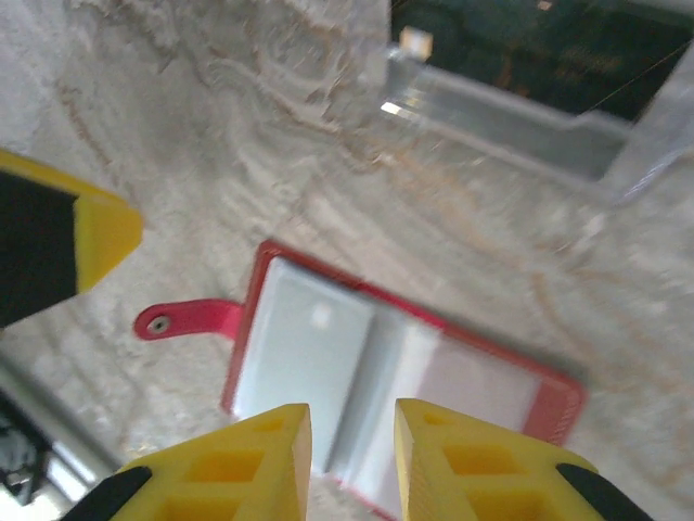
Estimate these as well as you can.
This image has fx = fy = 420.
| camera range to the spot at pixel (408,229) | 19 centimeters |
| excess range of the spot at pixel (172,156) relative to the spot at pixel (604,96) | 9 centimeters |
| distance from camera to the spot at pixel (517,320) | 17 centimeters |
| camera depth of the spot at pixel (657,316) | 15 centimeters |
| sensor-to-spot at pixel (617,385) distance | 16 centimeters |
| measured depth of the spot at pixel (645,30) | 14 centimeters |
